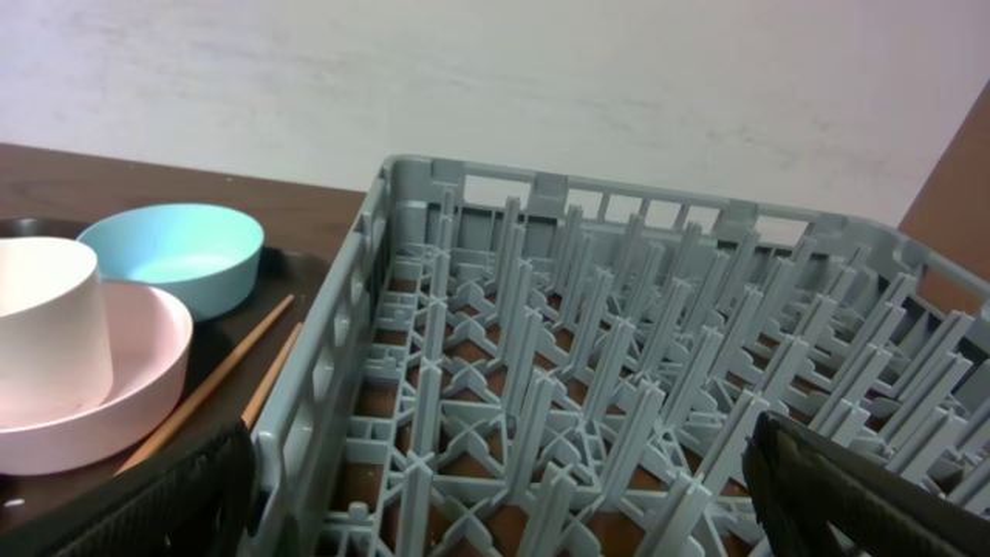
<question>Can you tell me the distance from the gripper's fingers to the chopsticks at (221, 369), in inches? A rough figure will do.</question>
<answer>11 inches</answer>
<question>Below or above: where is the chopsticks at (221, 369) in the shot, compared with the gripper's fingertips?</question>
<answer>above</answer>
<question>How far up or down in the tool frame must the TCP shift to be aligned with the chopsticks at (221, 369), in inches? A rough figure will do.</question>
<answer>5 inches down</answer>
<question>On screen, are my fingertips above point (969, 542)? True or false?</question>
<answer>true</answer>
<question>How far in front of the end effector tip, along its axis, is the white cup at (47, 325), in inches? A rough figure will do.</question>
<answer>5 inches</answer>
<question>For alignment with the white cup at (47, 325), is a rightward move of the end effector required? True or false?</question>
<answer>false</answer>
